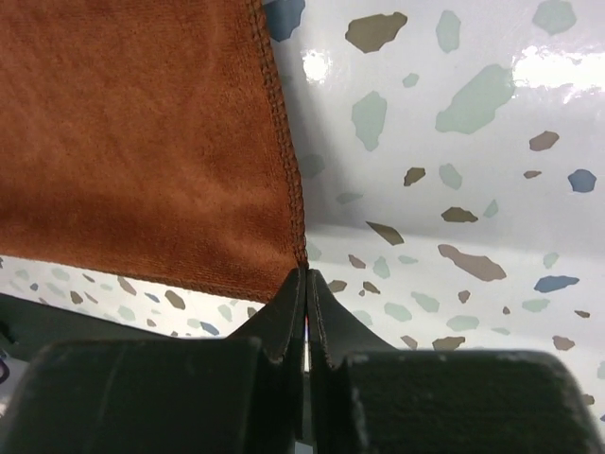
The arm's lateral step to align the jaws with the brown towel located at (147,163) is 8 centimeters to the left.
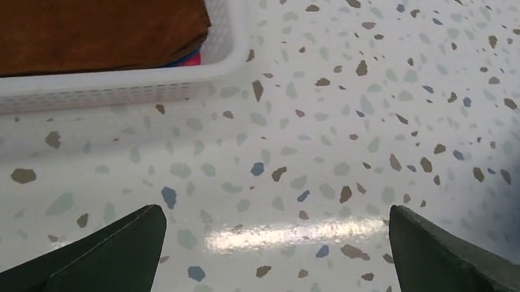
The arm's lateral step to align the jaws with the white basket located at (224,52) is 5 centimeters to the left.
